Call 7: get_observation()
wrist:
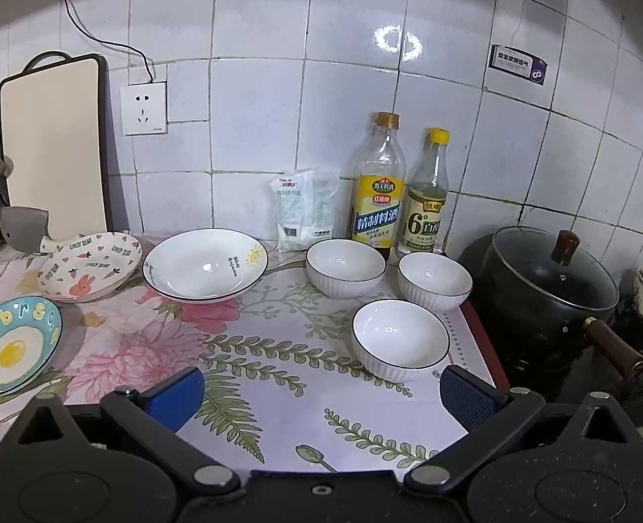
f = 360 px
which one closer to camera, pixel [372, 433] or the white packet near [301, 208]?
Pixel [372, 433]
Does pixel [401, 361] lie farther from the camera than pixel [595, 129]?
No
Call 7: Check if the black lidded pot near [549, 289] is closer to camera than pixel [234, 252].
Yes
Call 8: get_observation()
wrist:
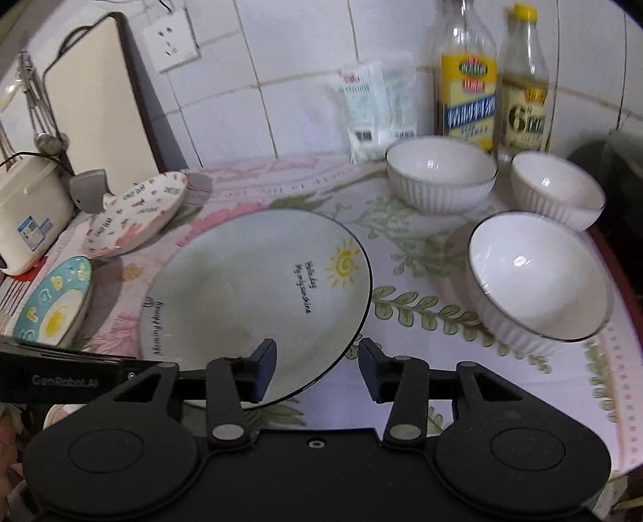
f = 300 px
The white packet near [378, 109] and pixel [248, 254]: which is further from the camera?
The white packet near [378, 109]
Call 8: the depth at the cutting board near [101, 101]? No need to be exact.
About 14 in
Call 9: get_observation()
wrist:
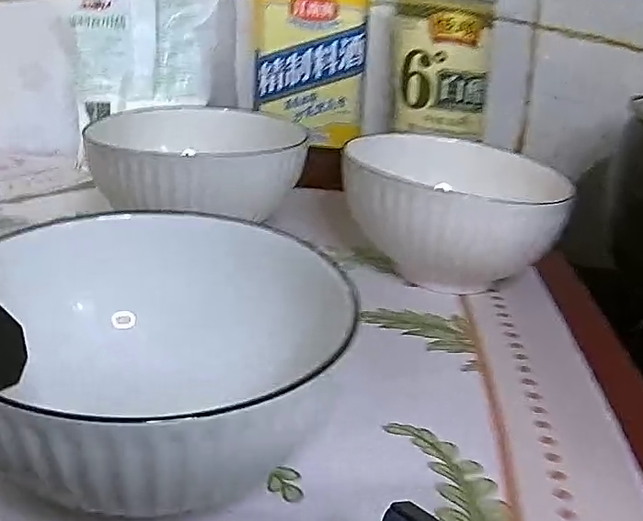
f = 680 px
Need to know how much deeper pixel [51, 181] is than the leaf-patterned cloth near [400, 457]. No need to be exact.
About 9 in
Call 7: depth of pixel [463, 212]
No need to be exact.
About 27 in
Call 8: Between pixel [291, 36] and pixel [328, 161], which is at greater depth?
Pixel [328, 161]
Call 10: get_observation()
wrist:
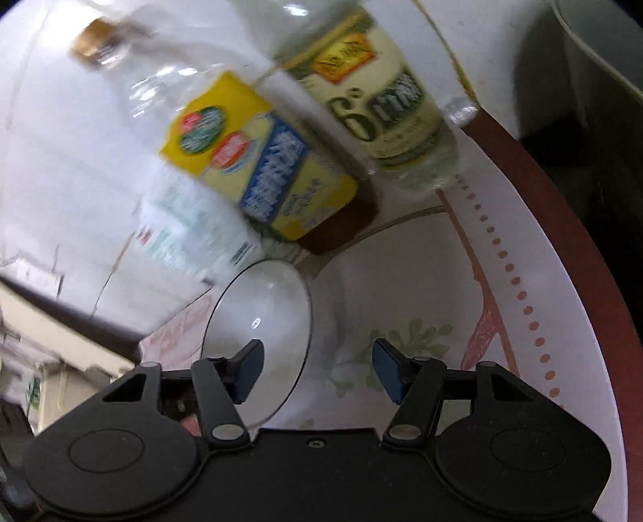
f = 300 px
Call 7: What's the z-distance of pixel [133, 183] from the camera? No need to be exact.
About 25 in
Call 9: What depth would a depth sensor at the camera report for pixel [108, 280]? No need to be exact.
About 9 in
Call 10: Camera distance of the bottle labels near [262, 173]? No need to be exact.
About 8 in
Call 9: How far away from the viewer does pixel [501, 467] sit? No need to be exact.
About 9 in
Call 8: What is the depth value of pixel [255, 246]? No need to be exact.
About 11 in
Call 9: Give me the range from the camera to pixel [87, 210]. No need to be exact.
About 16 in
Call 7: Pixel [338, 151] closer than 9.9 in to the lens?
No
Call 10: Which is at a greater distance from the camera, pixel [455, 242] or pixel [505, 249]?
Pixel [455, 242]
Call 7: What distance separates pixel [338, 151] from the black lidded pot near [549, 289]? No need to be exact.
About 16 in
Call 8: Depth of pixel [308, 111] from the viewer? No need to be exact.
About 16 in
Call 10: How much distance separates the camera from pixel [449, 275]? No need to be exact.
About 7 in
